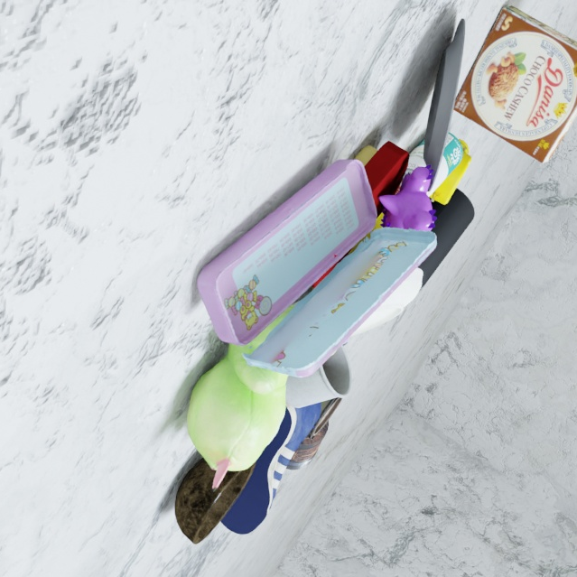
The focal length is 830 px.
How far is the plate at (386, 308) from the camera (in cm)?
91.9
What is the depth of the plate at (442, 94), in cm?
87.5
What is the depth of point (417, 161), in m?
1.01
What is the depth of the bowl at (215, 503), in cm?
99.3
